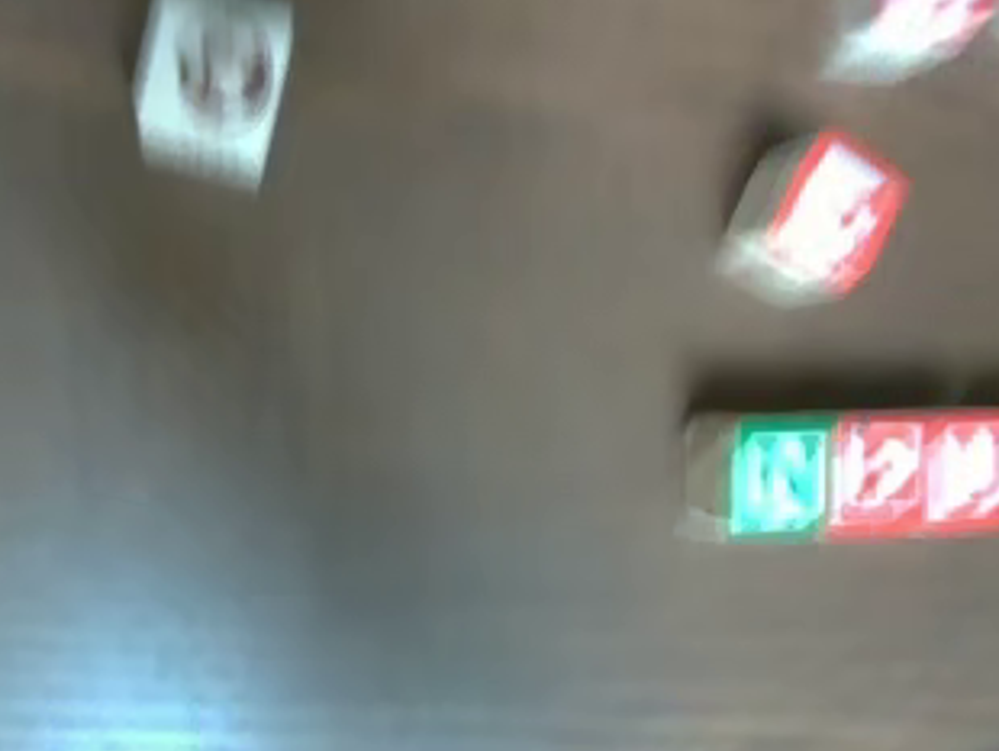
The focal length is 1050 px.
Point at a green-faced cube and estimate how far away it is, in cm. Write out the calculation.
Location: (784, 443)
Opposite edges: (777, 535), (784, 420)
Apparent size = √((784 - 777)² + (535 - 420)²) = 115 px
Real size ≈ 3.1 cm
Depth = focal length · real size / apparent size = 1050 · 3.1 / 115 = 28.3 cm
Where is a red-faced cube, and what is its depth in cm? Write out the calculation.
Location: (878, 459)
Opposite edges: (876, 535), (880, 415)
Apparent size = √((880 - 876)² + (535 - 415)²) = 120 px
Real size ≈ 3.3 cm
Depth = focal length · real size / apparent size = 1050 · 3.3 / 120 = 28.9 cm
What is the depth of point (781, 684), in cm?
31.6
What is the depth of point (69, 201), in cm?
26.0
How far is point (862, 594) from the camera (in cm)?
32.1
